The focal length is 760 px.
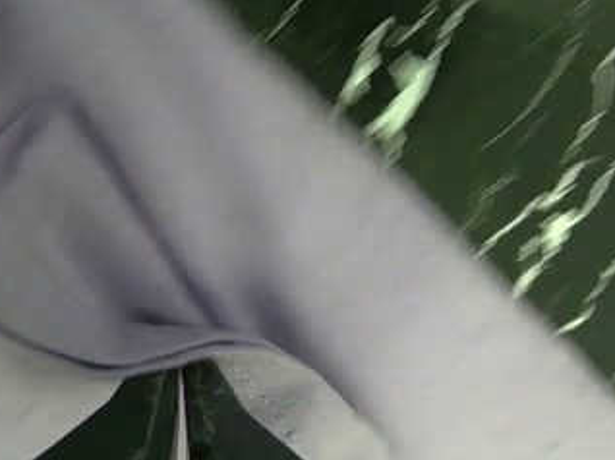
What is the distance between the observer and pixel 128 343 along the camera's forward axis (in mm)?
161

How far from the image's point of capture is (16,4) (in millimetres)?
122

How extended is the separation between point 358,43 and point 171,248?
5.6cm

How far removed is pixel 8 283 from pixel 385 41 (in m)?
0.088

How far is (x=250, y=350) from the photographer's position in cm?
18.3

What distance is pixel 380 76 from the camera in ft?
0.504

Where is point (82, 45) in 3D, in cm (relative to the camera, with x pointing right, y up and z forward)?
(-4.0, 3.3, 13.1)

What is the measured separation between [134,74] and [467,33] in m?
0.067

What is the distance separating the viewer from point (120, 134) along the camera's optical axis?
145 mm

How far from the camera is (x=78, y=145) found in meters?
0.142

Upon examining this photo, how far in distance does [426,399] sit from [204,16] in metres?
0.130

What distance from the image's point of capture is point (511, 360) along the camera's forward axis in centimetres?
22.4

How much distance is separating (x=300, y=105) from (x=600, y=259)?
0.352ft

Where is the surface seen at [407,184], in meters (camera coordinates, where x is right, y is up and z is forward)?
(0.021, 0.010, 0.170)

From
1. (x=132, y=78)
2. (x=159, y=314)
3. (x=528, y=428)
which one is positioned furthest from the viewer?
(x=528, y=428)

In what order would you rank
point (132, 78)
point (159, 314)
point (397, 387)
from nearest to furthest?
point (132, 78) < point (159, 314) < point (397, 387)

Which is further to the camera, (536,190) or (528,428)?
(528,428)

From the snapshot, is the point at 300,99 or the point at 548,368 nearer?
the point at 300,99

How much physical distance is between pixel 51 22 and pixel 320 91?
0.052 m

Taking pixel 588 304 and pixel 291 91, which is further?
pixel 588 304

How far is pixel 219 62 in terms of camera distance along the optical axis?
143 mm

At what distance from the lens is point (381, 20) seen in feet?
0.486

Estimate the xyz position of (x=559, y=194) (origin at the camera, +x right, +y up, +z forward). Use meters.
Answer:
(0.060, 0.008, 0.194)
